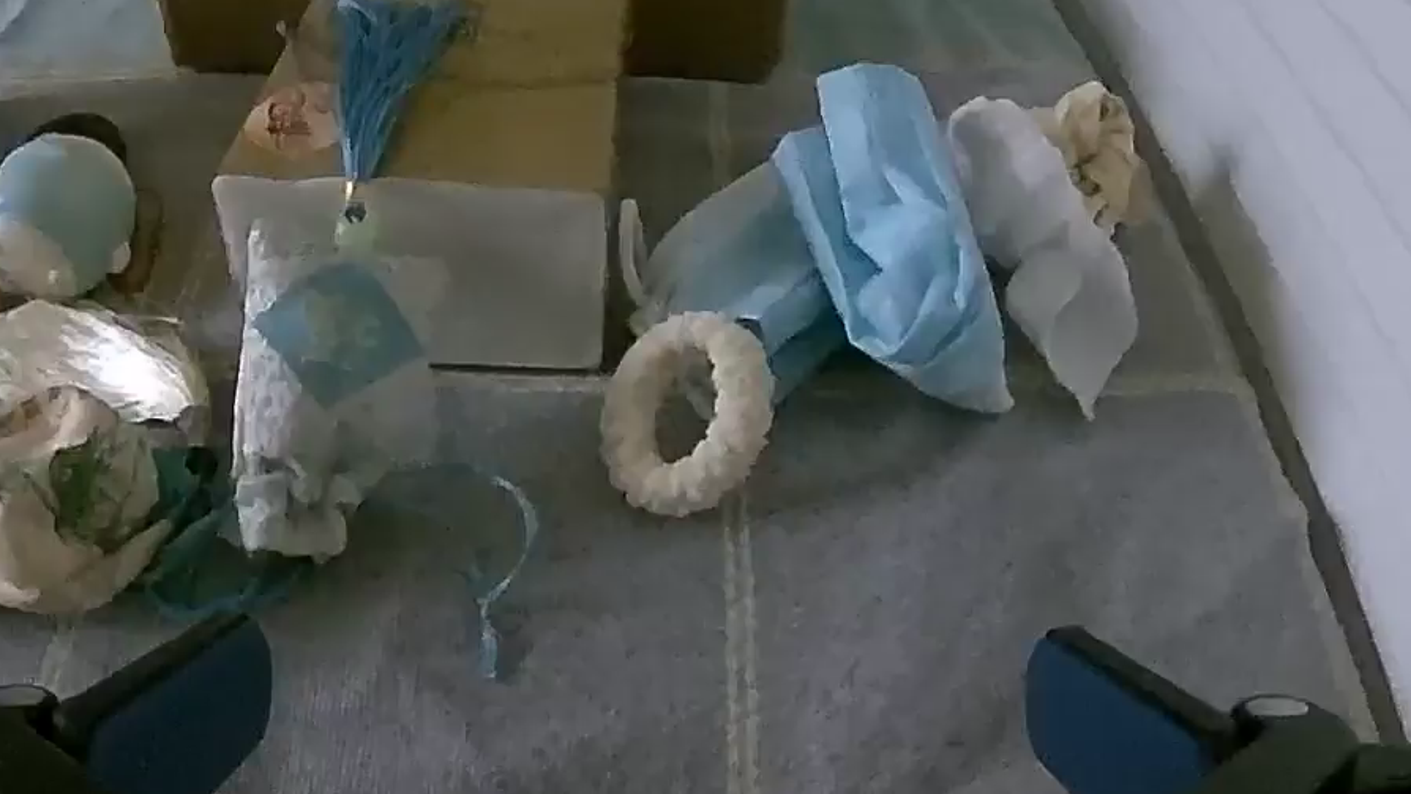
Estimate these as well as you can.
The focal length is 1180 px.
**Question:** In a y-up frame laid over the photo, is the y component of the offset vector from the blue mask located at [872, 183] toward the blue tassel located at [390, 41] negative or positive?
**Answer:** positive

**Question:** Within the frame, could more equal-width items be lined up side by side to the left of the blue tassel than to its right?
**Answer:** no

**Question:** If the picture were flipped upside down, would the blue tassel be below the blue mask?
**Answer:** yes

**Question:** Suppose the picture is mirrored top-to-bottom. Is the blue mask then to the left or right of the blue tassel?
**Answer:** right

